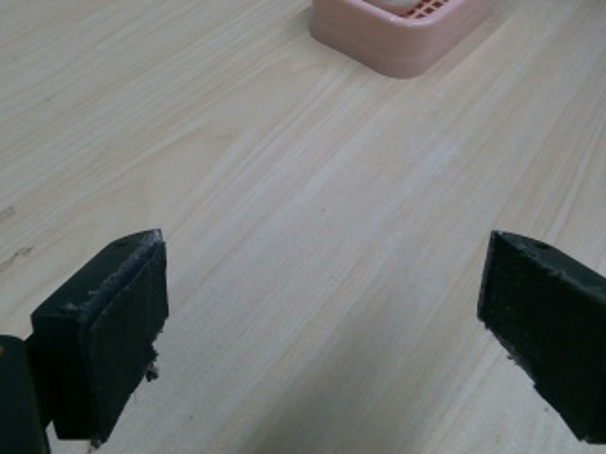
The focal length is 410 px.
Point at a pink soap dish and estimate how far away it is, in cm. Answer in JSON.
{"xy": [394, 38], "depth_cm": 23.3}
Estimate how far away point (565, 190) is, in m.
0.207
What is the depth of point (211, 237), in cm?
19.3
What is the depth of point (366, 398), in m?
0.156
